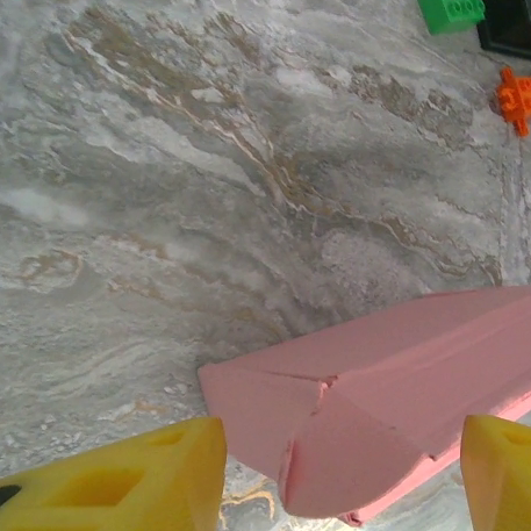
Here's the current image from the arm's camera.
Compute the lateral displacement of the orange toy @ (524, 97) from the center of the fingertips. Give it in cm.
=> Seen from the wrist camera, the orange toy @ (524, 97) is offset from the fingertips by 15.2 cm to the right.
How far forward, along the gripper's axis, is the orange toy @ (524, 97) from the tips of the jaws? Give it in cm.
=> Along the gripper's pointing direction, the orange toy @ (524, 97) lies ahead of the fingertips by 33.5 cm.
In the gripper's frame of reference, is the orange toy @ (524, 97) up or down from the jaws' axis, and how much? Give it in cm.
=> In tool coordinates, the vertical delta from the gripper's pointing axis to the orange toy @ (524, 97) is 4.0 cm up.
